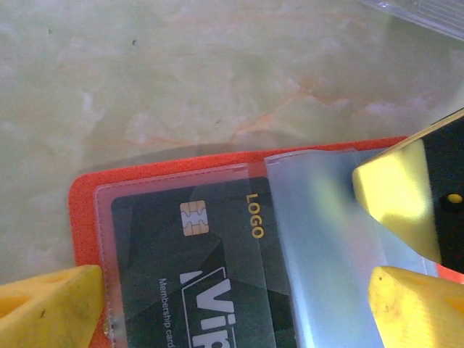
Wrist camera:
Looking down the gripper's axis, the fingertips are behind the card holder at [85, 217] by seven millimetres.
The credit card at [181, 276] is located nineteen millimetres from the end effector's fingertips.
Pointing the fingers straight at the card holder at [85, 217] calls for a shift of fifty-one millimetres to the left and thirteen millimetres up.
